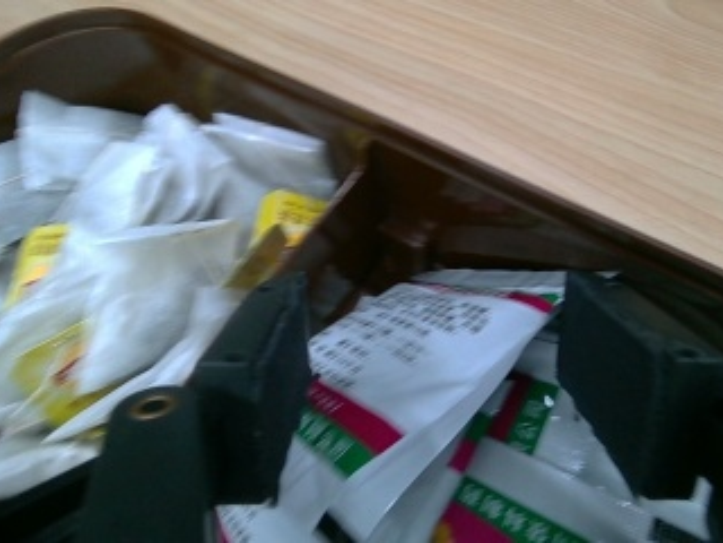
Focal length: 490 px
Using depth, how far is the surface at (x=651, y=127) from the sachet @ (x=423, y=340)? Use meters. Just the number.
0.138
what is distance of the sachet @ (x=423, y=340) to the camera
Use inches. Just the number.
4.6
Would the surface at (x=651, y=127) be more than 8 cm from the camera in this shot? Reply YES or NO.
YES
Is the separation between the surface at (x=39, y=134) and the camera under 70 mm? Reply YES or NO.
NO
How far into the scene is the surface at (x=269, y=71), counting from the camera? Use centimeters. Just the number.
13.7
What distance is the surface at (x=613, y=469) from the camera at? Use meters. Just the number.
0.094
